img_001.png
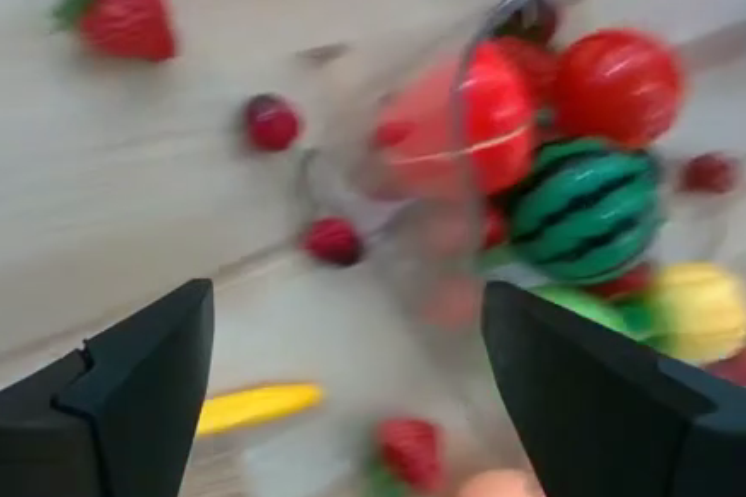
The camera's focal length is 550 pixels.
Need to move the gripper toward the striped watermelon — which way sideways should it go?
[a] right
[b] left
[a]

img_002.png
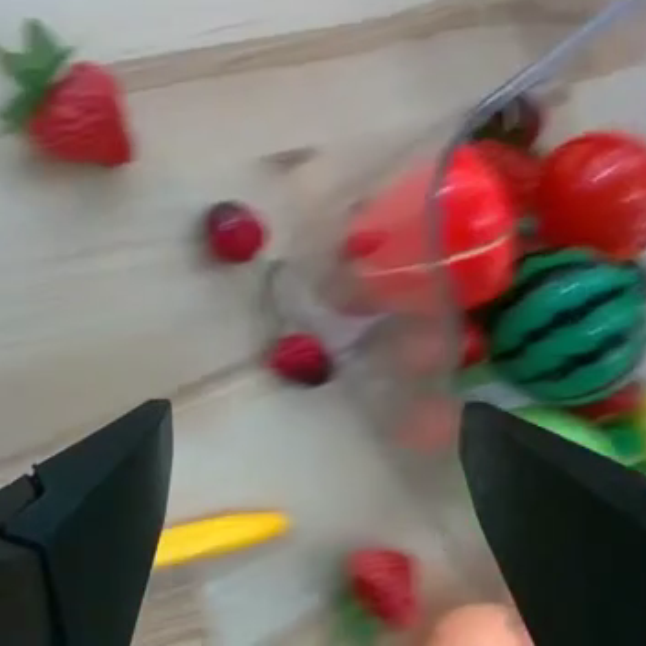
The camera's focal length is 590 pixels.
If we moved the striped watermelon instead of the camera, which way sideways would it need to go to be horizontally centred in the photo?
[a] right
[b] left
[b]

